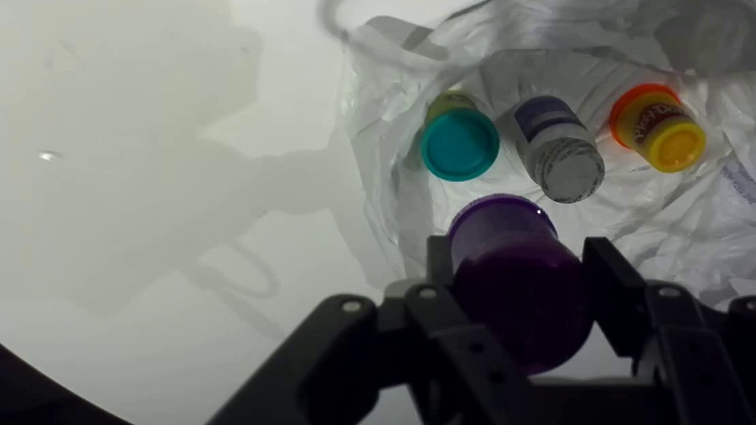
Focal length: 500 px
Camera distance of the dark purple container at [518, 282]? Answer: about 14.7 centimetres
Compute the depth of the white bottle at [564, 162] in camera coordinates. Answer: about 29.8 centimetres
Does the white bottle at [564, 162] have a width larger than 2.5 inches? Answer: no
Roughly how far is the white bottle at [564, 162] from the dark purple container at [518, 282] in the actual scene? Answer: about 16.7 centimetres
